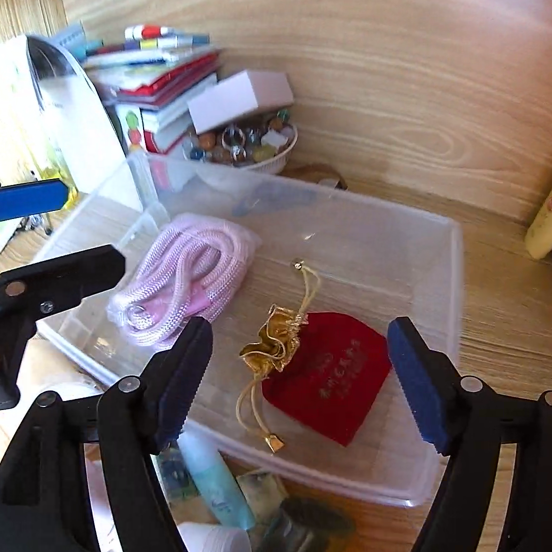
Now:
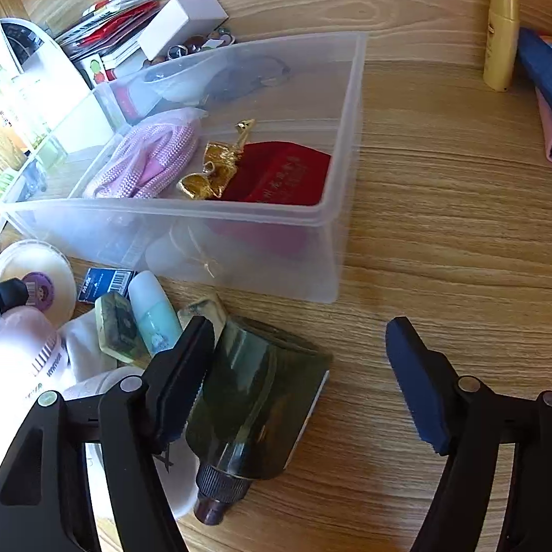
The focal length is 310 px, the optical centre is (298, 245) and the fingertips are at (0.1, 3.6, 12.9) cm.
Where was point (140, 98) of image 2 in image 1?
[177, 172]
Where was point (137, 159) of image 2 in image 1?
[184, 289]
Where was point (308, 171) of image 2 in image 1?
[369, 362]
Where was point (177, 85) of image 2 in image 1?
[227, 180]
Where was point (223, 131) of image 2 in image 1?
[275, 259]
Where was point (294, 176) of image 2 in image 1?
[356, 366]
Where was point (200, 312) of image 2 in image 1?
[261, 482]
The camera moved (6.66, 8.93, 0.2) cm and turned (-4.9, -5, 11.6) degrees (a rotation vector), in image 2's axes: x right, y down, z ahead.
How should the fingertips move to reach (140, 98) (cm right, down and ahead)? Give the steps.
Match in image 1: (177, 172)
Lens distortion: too large to triangulate
Depth ≈ 24.5 cm
Right of the camera ≈ -15.2 cm
Down from the camera ≈ -14.1 cm
From the fingertips = (right, down, depth) - fingertips = (-15.2, -14.1, 24.5) - (0.1, 3.6, 12.9) = (-15.3, -17.7, 11.6) cm
Between the fingers? no
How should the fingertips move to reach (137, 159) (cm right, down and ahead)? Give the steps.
Match in image 1: (184, 289)
Lens distortion: too large to triangulate
Depth ≈ 20.8 cm
Right of the camera ≈ -12.4 cm
Down from the camera ≈ -6.6 cm
From the fingertips = (right, down, depth) - fingertips = (-12.4, -6.6, 20.8) - (0.1, 3.6, 12.9) = (-12.5, -10.2, 7.9) cm
Between the fingers? no
